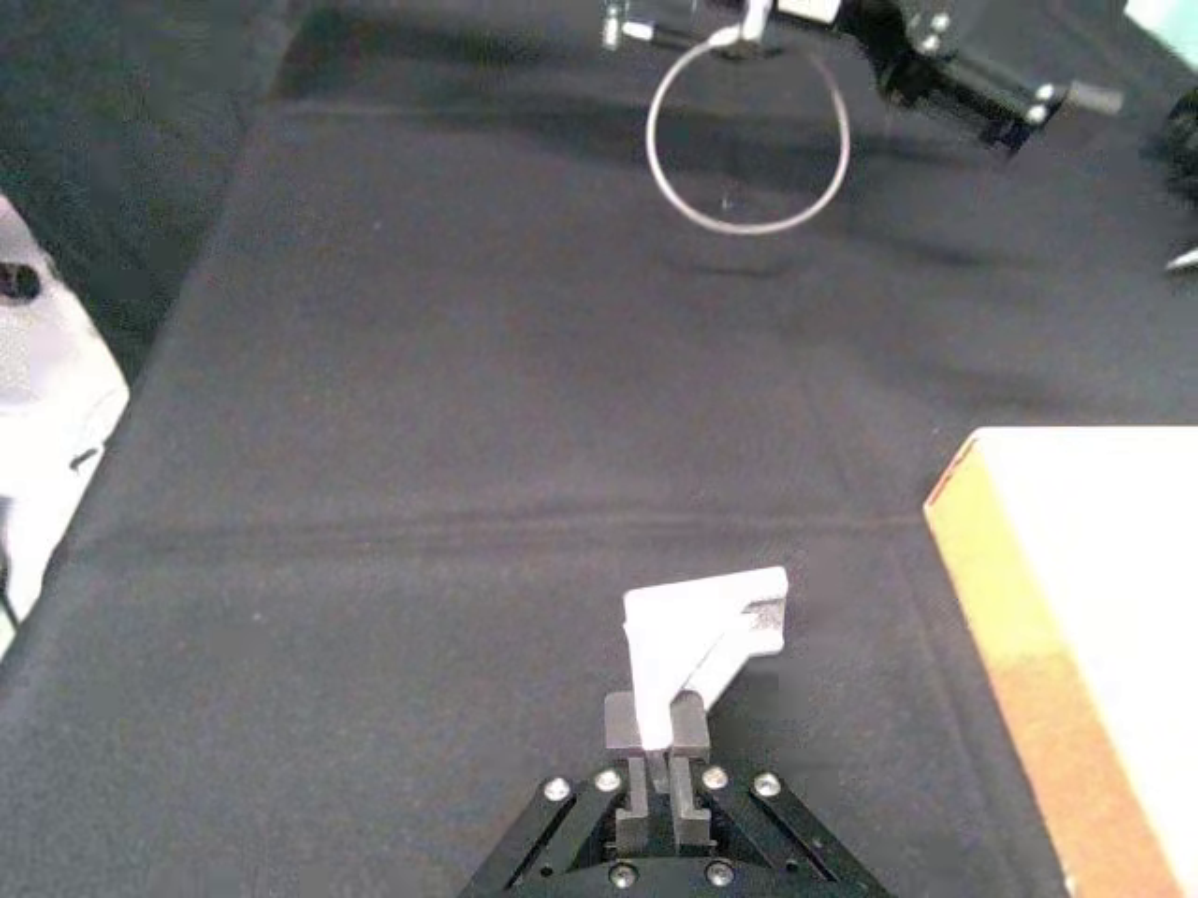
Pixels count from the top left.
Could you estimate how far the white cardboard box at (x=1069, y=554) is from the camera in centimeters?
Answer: 20.9 cm
